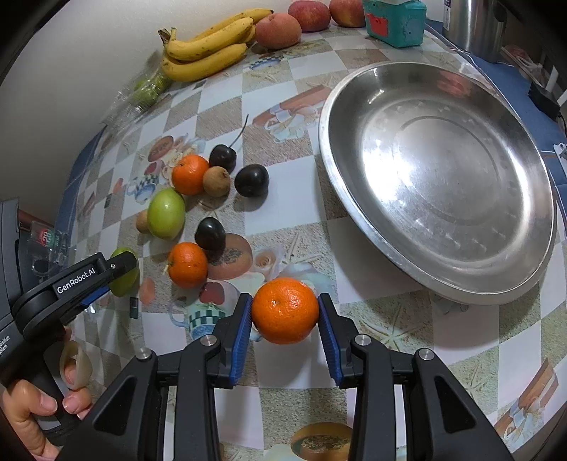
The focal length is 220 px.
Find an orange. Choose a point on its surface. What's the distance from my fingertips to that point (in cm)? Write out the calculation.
Where the fingertips would meet: at (284, 304), depth ≈ 12.9 cm
Orange: at (284, 304), depth ≈ 10.3 cm
Forward = object depth - fingertip depth = 10.3 - 12.9 = -2.6 cm
Right of the fingertips ≈ 0.0 cm
Down from the fingertips ≈ -0.7 cm
Total distance = sqrt(forward^2 + right^2 + down^2) = sqrt((-2.6)^2 + 0.0^2 + (-0.7)^2) = 2.7 cm
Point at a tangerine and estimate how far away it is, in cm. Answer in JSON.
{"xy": [186, 260], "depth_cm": 15.4}
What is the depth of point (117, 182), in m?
0.27
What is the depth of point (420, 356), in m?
0.06
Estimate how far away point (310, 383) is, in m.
0.13
